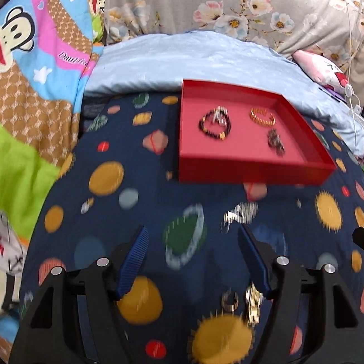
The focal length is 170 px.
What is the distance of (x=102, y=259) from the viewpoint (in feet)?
0.245

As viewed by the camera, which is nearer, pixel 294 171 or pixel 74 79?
pixel 294 171

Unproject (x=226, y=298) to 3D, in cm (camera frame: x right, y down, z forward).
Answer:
(4.2, 11.5, 13.7)

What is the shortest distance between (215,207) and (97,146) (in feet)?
0.688

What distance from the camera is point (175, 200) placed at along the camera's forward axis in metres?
0.203

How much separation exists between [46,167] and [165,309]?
0.303m

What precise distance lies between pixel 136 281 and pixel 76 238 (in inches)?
3.44

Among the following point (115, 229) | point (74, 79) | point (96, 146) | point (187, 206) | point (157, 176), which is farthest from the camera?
point (74, 79)

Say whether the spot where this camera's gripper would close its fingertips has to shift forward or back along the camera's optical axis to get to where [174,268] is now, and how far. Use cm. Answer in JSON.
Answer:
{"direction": "forward", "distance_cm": 2.5}

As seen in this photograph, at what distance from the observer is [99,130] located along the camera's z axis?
0.287 meters

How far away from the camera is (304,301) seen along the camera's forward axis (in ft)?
0.409

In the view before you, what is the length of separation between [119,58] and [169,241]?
0.606 meters

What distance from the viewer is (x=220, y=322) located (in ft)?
0.401

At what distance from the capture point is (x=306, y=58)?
2.119ft

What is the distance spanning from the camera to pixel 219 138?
27.4 cm

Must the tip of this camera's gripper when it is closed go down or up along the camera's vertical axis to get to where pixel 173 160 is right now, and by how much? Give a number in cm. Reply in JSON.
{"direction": "up", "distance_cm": 6.5}

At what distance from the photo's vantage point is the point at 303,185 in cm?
22.0

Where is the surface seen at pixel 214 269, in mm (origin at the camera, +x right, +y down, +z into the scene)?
(32, 89, 156)

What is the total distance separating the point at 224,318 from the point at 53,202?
252 millimetres

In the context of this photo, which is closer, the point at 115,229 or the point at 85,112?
the point at 115,229

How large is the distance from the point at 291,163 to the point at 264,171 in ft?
0.123

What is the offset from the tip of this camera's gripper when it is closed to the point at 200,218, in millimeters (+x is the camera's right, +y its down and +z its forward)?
(13, 6, 60)

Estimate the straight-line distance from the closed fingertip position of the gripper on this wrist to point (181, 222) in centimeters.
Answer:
5.7

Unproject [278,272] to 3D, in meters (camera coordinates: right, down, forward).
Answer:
(0.045, 0.043, 0.064)

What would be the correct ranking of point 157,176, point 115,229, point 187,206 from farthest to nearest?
point 157,176, point 187,206, point 115,229

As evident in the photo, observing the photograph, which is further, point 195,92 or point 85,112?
point 85,112

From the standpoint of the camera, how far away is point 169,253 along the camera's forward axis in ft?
0.540
